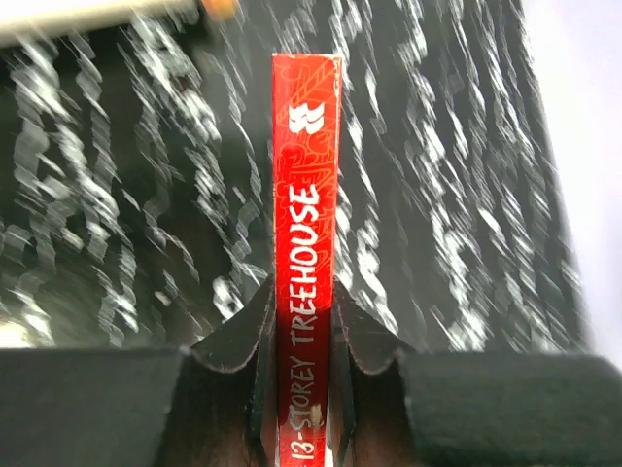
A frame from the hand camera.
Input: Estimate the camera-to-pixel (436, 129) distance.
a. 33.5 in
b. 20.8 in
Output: b
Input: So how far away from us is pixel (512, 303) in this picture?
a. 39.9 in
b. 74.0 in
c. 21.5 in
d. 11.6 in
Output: c
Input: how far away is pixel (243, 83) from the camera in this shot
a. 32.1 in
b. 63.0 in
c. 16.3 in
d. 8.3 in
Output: c
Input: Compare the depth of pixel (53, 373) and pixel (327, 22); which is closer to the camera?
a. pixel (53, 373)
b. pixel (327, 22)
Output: a
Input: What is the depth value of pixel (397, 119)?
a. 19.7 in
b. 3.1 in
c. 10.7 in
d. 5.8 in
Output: a
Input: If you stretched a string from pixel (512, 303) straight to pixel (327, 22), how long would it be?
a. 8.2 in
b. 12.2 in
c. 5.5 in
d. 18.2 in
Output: d
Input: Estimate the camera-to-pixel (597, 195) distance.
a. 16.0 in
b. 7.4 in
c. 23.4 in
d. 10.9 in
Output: c
